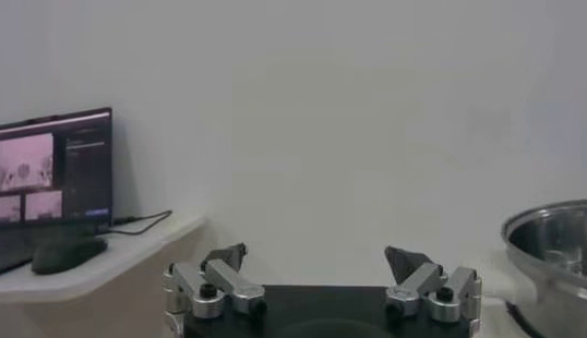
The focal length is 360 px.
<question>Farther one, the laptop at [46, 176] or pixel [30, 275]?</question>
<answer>the laptop at [46, 176]</answer>
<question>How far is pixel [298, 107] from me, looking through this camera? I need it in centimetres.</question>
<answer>Close to 72.7 cm.</answer>
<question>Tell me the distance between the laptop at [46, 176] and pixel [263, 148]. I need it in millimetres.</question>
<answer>It comes to 498 mm.</answer>
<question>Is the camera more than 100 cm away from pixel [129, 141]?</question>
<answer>no</answer>
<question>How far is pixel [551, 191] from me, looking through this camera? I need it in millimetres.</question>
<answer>Maybe 627 mm.</answer>
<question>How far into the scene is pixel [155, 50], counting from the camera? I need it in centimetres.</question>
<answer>79.1 cm, roughly.</answer>
